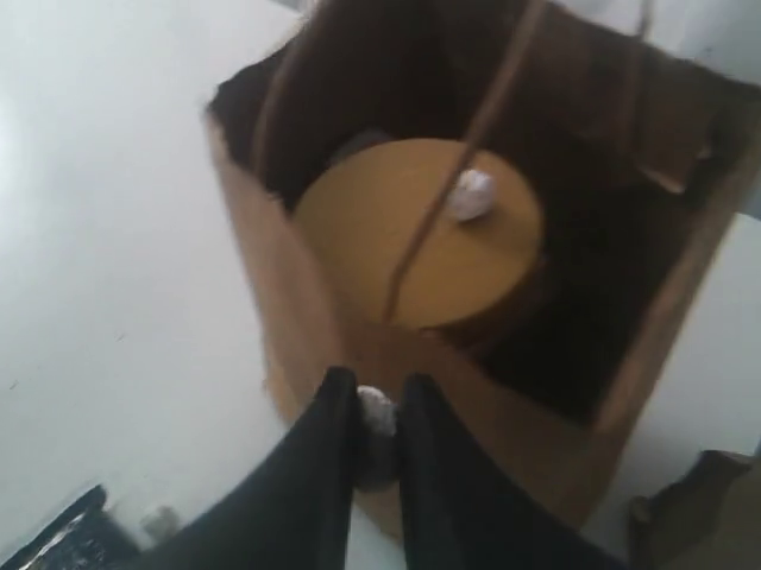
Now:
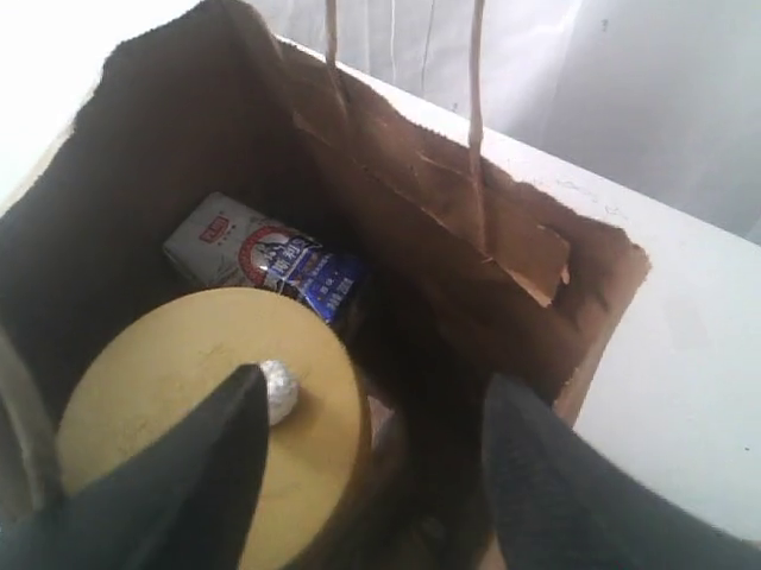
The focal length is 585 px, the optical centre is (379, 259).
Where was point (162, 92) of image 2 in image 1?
[358, 18]
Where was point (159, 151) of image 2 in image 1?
[345, 70]
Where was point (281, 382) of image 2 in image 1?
[478, 184]
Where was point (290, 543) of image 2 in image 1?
[485, 295]
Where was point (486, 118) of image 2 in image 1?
hidden
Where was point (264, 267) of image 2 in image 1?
hidden
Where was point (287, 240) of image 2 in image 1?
hidden
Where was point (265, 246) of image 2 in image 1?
hidden
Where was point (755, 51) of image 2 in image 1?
out of view
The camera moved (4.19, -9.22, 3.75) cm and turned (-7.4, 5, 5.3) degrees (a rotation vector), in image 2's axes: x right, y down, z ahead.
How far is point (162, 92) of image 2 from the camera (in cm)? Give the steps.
Same point in image 1: (358, 18)
Lens distortion: small
With the camera's turn undone = (358, 18) rotated by (7.4, -5, -5.3) degrees = (276, -73)
Parallax in y = -73 - 92 = -165 px
Pixels from centre = -73 - 259 = -332 px
Depth = (focal length * move down - pixels from centre * move ahead) / parallax = (585 * (-9.22) - (-332) * 3.75) / (-165) = (-5393.7 - (-1245)) / (-165) = -4148.7 / (-165) = 25.1 cm
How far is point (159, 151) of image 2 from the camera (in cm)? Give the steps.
Same point in image 1: (345, 70)
Lens distortion: small
With the camera's turn undone = (345, 70) rotated by (7.4, -5, -5.3) degrees = (268, -13)
Parallax in y = -13 - 151 = -164 px
Pixels from centre = -13 - 259 = -272 px
Depth = (focal length * move down - pixels from centre * move ahead) / parallax = (585 * (-9.22) - (-272) * 3.75) / (-164) = (-5393.7 - (-1020)) / (-164) = -4373.7 / (-164) = 26.7 cm
